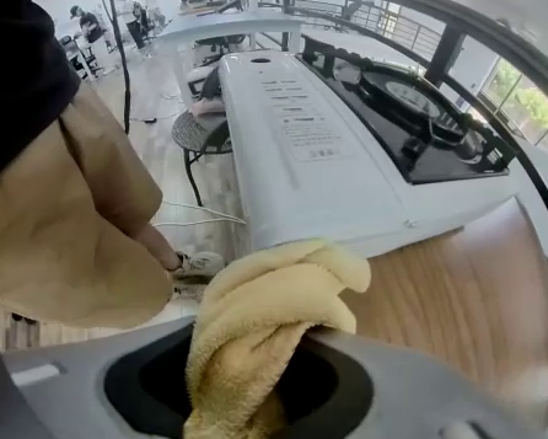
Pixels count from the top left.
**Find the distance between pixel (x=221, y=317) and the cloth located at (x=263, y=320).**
17 millimetres

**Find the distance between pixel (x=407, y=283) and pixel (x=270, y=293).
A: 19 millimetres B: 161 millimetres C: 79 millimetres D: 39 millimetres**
B

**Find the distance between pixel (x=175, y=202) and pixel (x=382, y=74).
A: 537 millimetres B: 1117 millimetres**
B

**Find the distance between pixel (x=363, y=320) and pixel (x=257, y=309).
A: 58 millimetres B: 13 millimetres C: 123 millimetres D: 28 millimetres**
C

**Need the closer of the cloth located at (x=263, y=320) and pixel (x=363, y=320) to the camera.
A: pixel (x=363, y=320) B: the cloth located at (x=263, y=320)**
B

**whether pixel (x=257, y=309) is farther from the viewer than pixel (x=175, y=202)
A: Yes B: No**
B

